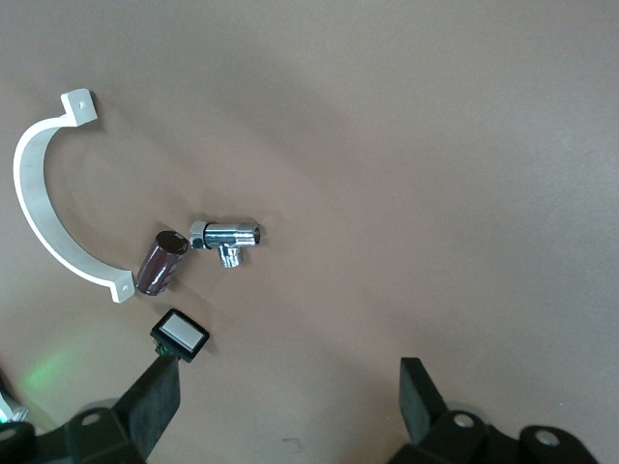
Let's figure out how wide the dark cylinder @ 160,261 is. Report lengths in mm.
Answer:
Close to 27 mm.
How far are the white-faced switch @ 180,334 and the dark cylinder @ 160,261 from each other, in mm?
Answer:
Best guess: 86 mm.
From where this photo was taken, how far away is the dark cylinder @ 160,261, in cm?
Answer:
Depth: 33.3 cm.
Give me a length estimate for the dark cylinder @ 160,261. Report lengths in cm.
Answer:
around 6.6 cm
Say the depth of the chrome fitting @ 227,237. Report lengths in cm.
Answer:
I'd say 31.4 cm.
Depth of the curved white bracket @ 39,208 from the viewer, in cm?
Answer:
It's 36.4 cm away.
